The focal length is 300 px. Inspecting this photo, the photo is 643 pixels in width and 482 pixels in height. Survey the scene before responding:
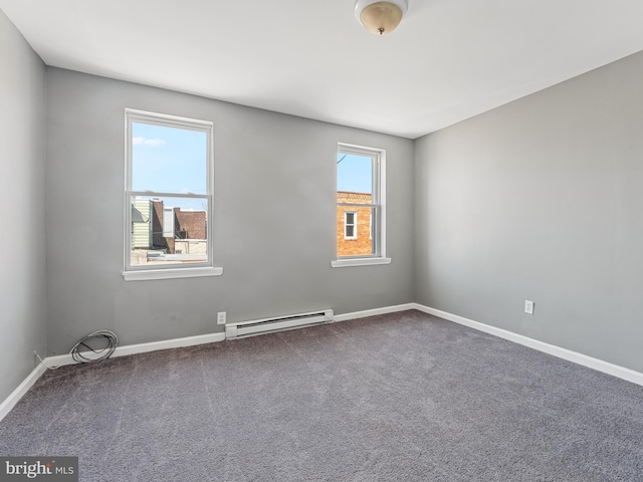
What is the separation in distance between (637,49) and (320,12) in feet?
7.82

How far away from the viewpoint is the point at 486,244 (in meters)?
3.44

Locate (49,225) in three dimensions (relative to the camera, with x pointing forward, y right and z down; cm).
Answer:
(251, -227, -13)

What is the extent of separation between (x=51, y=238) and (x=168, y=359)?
1.41 m

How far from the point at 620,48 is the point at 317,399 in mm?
3369

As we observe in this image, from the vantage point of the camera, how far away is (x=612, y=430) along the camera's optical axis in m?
1.75

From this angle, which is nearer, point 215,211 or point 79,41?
point 79,41

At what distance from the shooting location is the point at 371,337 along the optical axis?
3258 millimetres

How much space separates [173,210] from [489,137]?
350cm

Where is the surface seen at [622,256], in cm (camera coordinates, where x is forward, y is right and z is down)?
(238, 239, 12)

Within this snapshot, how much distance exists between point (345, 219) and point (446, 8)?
2477mm

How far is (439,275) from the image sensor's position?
4051 mm

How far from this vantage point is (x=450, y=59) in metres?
2.38

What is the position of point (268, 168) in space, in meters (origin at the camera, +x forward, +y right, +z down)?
(3.37, -0.59, -0.82)

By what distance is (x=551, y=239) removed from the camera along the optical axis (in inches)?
112

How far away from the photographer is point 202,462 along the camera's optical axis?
1.50m

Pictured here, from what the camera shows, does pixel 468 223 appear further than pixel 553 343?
Yes

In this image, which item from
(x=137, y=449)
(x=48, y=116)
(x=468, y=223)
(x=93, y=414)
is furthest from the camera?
(x=468, y=223)

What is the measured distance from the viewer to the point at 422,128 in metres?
3.95

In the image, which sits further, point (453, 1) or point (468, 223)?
point (468, 223)

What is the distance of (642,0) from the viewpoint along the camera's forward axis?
5.74ft

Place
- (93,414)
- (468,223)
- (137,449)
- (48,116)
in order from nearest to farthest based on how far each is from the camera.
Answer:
(137,449) → (93,414) → (48,116) → (468,223)

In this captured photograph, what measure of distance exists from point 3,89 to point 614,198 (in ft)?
14.5
